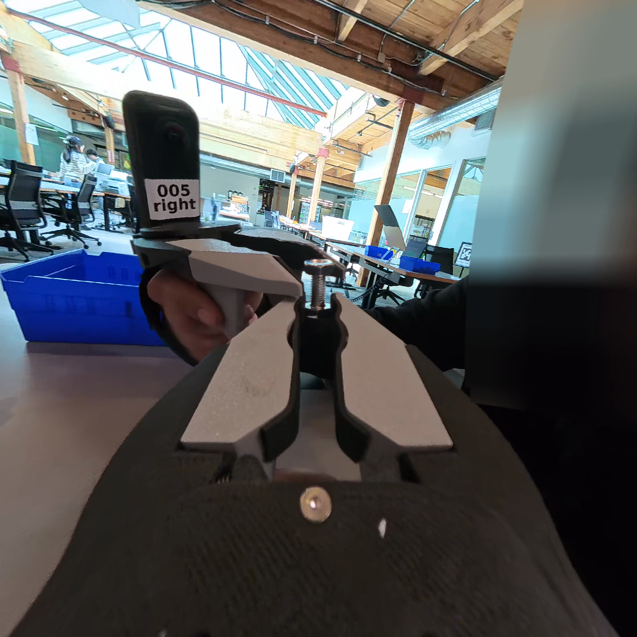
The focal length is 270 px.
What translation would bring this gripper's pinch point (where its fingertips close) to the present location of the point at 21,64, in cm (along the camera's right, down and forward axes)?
(-507.7, -432.6, 441.0)

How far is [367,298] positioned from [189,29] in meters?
4.948

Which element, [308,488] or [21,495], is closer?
[308,488]

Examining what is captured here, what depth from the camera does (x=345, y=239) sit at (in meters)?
4.780

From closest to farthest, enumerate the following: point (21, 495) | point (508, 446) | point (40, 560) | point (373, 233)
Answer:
point (508, 446), point (40, 560), point (21, 495), point (373, 233)

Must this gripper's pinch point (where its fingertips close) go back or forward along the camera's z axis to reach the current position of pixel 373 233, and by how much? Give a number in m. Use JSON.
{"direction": "forward", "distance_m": 4.196}

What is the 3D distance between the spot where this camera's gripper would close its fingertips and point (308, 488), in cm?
11.1

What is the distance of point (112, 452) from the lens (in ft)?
0.829

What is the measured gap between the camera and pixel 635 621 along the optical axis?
0.226 m

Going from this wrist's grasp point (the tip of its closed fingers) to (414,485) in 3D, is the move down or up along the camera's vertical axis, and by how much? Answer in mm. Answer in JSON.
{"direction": "down", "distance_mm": 48}

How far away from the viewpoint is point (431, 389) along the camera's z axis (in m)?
0.078

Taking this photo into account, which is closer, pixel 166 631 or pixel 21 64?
pixel 166 631

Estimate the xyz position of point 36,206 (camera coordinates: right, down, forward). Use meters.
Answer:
(-3.114, -1.233, 2.952)

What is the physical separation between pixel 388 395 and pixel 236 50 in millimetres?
6342

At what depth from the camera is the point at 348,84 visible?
381.6cm

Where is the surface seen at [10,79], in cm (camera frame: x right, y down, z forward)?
(-529.6, -410.9, 460.0)

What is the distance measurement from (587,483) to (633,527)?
0.126 ft

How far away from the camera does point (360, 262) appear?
3.165 m

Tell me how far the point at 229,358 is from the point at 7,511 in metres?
0.258

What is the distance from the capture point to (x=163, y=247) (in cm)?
14.7

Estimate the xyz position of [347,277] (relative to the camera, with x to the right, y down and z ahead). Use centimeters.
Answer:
(52.8, -75.9, 491.4)

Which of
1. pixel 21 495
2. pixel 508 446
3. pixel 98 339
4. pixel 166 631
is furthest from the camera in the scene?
pixel 98 339

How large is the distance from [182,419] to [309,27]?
4.809 m

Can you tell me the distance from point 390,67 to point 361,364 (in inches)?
198.10

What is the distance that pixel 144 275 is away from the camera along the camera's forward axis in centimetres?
19.1

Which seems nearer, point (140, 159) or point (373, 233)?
point (140, 159)

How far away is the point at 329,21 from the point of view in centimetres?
329.1
